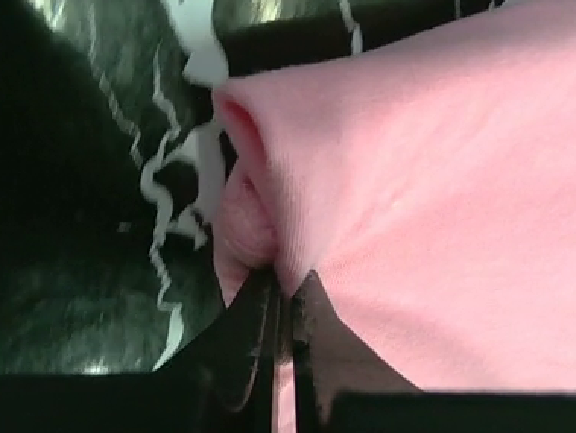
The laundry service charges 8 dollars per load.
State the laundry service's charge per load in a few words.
8 dollars

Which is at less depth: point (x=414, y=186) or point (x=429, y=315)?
Of point (x=414, y=186) and point (x=429, y=315), the shallower in depth is point (x=414, y=186).

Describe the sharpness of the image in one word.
Soft

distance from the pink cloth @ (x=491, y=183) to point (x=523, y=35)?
The pink cloth @ (x=491, y=183) and point (x=523, y=35) sit about 1.6 inches from each other.

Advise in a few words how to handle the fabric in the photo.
Grip it gently, avoid snagging

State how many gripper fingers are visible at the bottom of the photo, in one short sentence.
There are two gripper fingers.

